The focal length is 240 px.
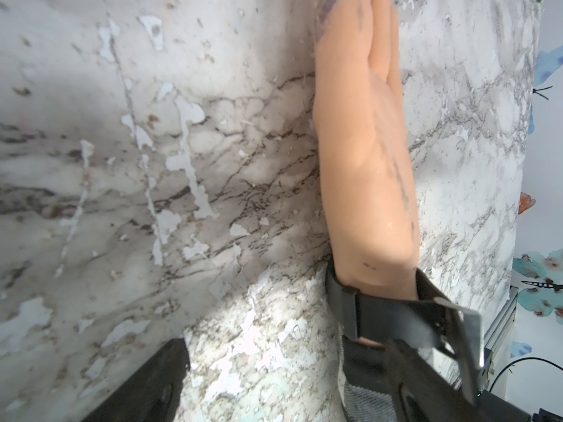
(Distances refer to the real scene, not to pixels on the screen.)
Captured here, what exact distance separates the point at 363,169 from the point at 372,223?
0.022m

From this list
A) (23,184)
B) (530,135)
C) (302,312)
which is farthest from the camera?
(530,135)

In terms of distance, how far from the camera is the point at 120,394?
66 mm

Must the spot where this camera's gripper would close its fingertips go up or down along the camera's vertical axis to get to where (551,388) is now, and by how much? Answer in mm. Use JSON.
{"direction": "down", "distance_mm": 326}

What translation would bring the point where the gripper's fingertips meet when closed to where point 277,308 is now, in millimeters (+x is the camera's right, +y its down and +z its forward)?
(-3, -4, 30)

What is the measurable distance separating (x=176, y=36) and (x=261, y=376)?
0.148 m

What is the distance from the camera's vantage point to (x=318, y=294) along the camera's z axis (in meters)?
0.143

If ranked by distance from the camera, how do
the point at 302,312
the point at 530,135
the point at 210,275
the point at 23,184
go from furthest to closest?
the point at 530,135
the point at 302,312
the point at 210,275
the point at 23,184

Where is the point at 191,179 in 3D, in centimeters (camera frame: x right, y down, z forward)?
(-3.5, -1.1, 9.3)

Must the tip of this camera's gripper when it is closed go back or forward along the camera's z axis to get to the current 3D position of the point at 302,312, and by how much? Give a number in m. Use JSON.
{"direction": "forward", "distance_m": 0.042}

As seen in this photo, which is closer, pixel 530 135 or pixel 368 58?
pixel 368 58

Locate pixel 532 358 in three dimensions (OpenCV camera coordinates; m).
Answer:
(0.583, 0.320, 0.537)

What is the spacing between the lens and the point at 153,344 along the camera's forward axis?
91 millimetres

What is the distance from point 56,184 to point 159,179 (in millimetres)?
28

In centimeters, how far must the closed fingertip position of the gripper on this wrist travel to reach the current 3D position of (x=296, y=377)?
6.1

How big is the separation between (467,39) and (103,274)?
12.95 inches

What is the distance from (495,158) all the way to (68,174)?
1.435 ft

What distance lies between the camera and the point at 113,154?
7.8cm

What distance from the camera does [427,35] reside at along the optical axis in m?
0.182

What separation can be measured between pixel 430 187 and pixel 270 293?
17.9 cm

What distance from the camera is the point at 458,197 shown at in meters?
0.257

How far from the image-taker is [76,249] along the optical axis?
75 mm

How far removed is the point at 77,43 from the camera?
0.070 metres

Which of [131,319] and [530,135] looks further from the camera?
[530,135]

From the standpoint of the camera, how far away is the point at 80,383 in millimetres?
79

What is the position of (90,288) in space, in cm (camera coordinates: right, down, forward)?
(-6.3, 2.4, 7.8)

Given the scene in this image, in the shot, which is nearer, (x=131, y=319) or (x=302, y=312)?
(x=131, y=319)
